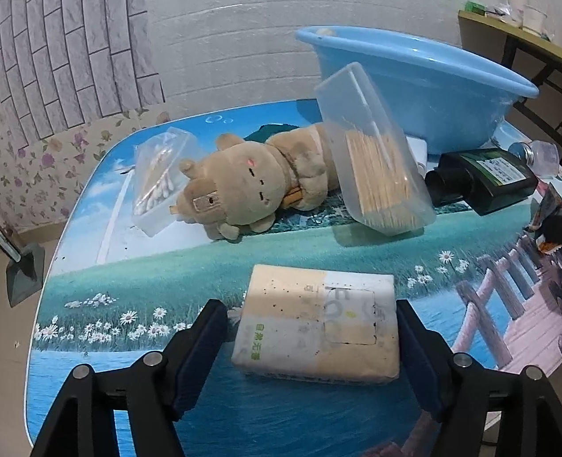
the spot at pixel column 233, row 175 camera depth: 13.3 cm
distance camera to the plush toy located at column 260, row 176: 13.7 cm
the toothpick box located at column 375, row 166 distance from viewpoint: 12.5 cm
